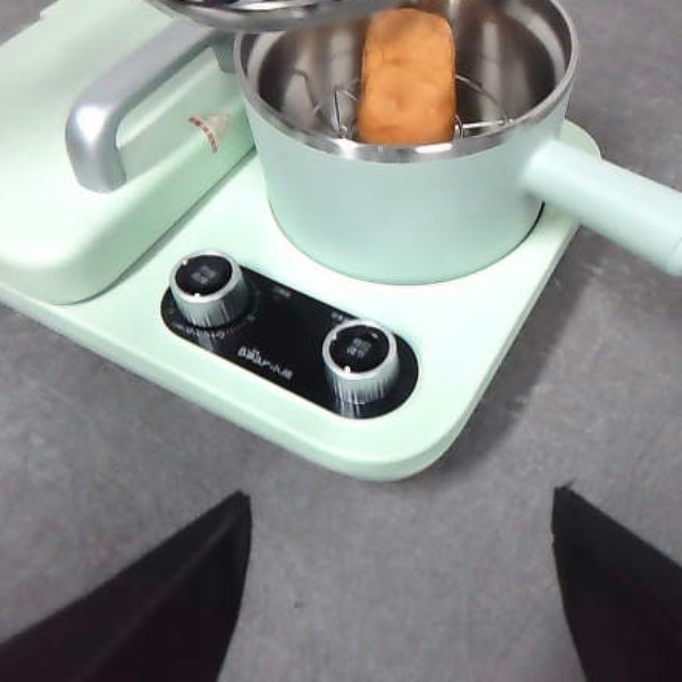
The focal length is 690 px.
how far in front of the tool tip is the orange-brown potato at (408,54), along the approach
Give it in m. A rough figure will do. about 0.25 m
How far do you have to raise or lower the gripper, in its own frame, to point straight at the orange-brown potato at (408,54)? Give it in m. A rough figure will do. up 0.08 m
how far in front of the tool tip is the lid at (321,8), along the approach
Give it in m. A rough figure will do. about 0.22 m
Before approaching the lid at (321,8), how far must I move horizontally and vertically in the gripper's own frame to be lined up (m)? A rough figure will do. left 0.03 m, up 0.10 m
